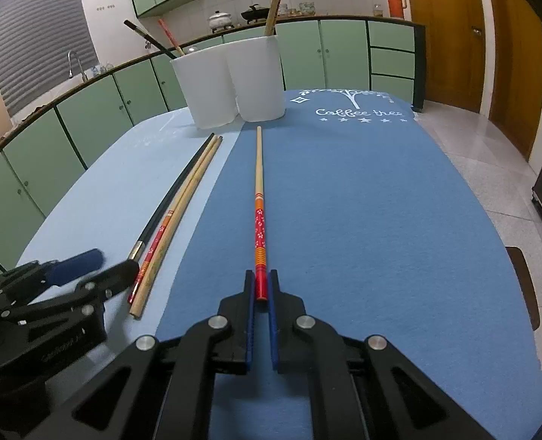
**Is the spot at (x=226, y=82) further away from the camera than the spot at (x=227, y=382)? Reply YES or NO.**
YES

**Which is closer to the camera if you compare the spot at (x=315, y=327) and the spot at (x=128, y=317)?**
the spot at (x=315, y=327)

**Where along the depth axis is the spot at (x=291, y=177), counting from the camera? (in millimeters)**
202 millimeters

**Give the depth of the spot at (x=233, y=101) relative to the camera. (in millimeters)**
309 millimeters

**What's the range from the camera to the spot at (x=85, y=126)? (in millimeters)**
1039 millimeters

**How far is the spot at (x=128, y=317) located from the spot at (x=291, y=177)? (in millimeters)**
172 millimeters

